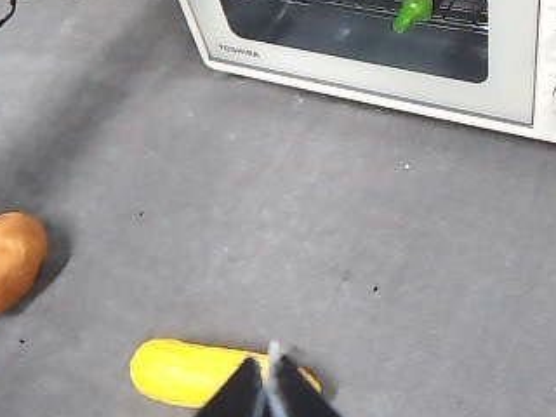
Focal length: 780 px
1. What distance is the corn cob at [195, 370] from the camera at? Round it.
Somewhere near 20 inches.
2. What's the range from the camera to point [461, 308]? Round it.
I'd say 22 inches.
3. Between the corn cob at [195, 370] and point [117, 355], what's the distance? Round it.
I get 4 inches.
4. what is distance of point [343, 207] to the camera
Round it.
Roughly 24 inches from the viewpoint.
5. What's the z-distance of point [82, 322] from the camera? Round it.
Roughly 24 inches.
